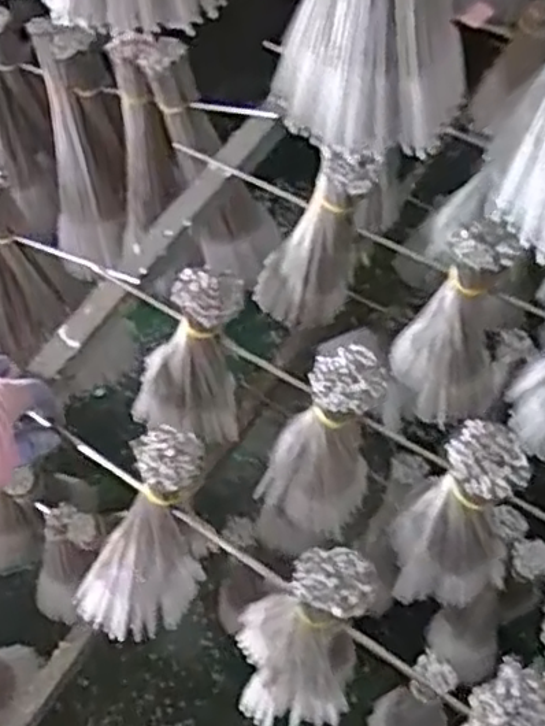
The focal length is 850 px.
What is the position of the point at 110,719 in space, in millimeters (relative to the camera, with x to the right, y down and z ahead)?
(-228, 497, 1163)

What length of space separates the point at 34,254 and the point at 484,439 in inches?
16.81

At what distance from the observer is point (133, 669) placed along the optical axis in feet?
3.939

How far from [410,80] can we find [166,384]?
395 mm

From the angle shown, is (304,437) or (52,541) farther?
(52,541)

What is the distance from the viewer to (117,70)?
0.801 meters

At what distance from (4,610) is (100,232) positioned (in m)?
0.615

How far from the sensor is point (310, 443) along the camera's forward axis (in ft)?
2.146

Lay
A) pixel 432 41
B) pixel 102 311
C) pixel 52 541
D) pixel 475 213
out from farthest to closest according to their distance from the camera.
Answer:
pixel 52 541 > pixel 475 213 > pixel 102 311 > pixel 432 41

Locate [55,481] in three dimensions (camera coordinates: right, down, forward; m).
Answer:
(-0.279, 0.151, 1.064)

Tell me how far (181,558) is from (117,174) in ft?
1.610

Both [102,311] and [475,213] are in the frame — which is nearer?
[102,311]

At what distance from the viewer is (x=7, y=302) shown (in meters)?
0.801

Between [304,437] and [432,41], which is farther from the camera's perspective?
[304,437]

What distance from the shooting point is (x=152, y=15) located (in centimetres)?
37.3

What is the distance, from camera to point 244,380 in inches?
39.80

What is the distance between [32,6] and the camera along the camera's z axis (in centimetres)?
81.1

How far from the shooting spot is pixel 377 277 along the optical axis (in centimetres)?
147.7

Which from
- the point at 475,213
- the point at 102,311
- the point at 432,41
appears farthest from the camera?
the point at 475,213

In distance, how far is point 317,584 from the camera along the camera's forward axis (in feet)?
1.567

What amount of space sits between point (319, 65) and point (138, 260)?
36.0 cm

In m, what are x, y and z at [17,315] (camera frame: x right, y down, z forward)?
(-0.251, -0.046, 0.814)

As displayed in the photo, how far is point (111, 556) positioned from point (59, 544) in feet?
1.353
